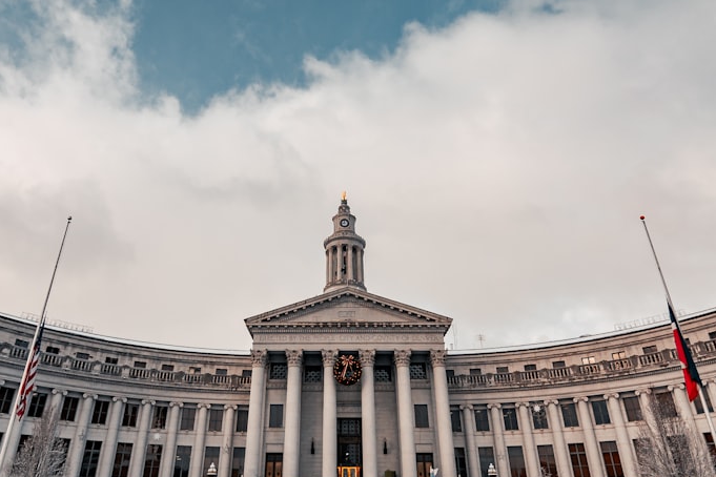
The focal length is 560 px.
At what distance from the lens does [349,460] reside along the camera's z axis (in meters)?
55.7

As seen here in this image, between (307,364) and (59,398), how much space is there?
23.5 metres

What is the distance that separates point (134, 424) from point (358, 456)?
22583mm

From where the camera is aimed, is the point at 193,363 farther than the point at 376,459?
Yes

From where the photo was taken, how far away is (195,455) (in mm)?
56176

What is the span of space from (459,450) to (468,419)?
3.09m

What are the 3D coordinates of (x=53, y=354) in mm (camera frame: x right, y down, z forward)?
(-29020, 11063, 52306)

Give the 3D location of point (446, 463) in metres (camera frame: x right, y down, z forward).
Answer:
(7.87, 20.29, 51.16)

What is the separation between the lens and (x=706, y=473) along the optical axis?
32.5 meters

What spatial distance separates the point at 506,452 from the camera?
5659 centimetres

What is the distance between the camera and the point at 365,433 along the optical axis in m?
52.4

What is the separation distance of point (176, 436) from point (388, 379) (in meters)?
22.3

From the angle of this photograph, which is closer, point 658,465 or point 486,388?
point 658,465

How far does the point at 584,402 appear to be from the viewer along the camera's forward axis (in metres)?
55.0

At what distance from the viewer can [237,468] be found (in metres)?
56.8

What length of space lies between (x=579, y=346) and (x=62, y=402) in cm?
5137

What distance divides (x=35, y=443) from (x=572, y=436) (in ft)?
151

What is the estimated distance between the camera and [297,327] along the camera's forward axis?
56.4m

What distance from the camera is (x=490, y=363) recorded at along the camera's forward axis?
61657mm

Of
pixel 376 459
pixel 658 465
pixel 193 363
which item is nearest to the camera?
pixel 658 465

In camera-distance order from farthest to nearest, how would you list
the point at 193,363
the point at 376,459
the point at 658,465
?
the point at 193,363 → the point at 376,459 → the point at 658,465

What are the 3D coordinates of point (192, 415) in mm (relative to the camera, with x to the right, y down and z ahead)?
(-17268, 18467, 58109)

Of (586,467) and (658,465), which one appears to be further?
(586,467)
